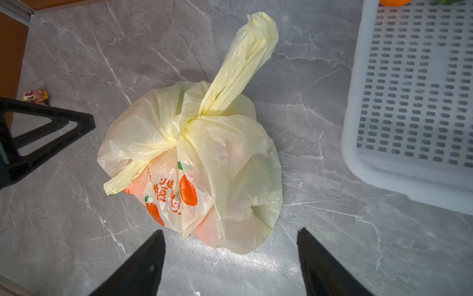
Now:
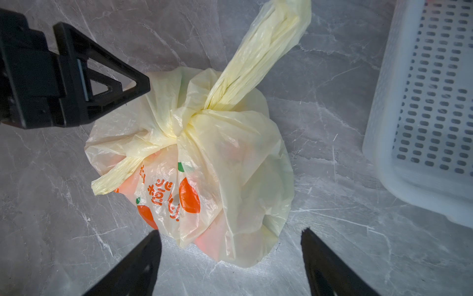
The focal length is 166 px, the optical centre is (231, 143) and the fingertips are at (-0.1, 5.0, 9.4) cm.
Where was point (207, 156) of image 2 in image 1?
[201, 155]
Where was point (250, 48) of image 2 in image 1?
[231, 64]
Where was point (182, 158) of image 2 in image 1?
[180, 157]
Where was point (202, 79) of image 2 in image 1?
[195, 90]
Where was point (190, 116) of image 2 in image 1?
[186, 122]
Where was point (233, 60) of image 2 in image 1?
[219, 74]
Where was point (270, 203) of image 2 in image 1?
[255, 193]
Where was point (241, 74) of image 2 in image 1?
[226, 84]
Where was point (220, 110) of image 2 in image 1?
[211, 116]
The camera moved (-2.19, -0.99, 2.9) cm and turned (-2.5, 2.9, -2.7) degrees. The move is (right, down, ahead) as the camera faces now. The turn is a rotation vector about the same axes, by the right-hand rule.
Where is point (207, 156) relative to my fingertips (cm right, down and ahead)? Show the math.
Match in image 1: (201, 155)
Lens distortion: small
Without the rotation = (201, 155) rotated by (2.5, -2.9, 2.7) degrees = (192, 146)
Shift in x = 192 - 207 = -15 px
Pixels from centre = 192 - 231 = -39 px
Depth = (focal length · move right - pixels from centre · move ahead) / shift = (166 · (-2.19) - (-39) · 2.9) / (-15) = (-363.54 - (-113.1)) / (-15) = -250.44 / (-15) = 16.7 cm
Right of the camera = (x - centre x) · depth / focal length = (207 - 231) · 16.7 / 166 = -2.4 cm
Down from the camera = (y - centre y) · depth / focal length = (156 - 143) · 16.7 / 166 = 1.3 cm
From the fingertips = (right, down, depth) - fingertips = (-2.4, 1.3, 16.7) - (-0.1, 5.0, 9.4) = (-2.3, -3.7, 7.3) cm
Would the fingertips close on that exact spot? no
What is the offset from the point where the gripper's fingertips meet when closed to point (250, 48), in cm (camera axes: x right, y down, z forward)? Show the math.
Match in image 1: (231, 64)
Lens distortion: small
Without the rotation = (231, 64) rotated by (2.5, -2.9, 2.7) degrees = (226, 55)
Shift in x = 226 - 250 = -24 px
Pixels from centre = 226 - 231 = -5 px
Depth = (focal length · move right - pixels from centre · move ahead) / shift = (166 · (-2.19) - (-5) · 2.9) / (-24) = (-363.54 - (-14.5)) / (-24) = -349.04 / (-24) = 14.5 cm
Right of the camera ≈ 1.7 cm
Down from the camera ≈ -7.7 cm
From the fingertips = (right, down, depth) - fingertips = (1.7, -7.7, 14.5) - (-0.1, 5.0, 9.4) = (1.8, -12.7, 5.1) cm
Would the fingertips close on that exact spot? no
